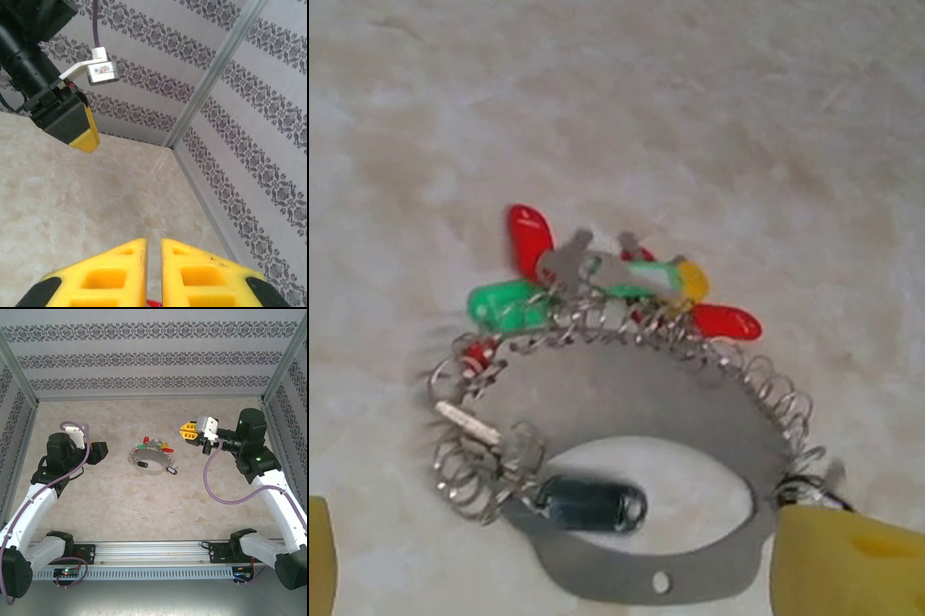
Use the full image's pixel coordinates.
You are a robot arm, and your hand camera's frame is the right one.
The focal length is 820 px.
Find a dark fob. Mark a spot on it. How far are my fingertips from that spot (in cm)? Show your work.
Where the fingertips would meet: at (555, 541), depth ~ 9.4 cm
Dark fob: at (594, 504), depth ~ 34.1 cm
Ahead = object depth - fingertip depth = 34.1 - 9.4 = 24.7 cm
Right of the fingertips ~ 1.8 cm
Down from the fingertips ~ 7.5 cm
Straight-line distance = sqrt(ahead**2 + right**2 + down**2) = sqrt(24.7**2 + 1.8**2 + 7.5**2) = 25.9 cm
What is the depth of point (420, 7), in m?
0.46
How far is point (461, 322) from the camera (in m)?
0.36
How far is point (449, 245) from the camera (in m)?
0.38
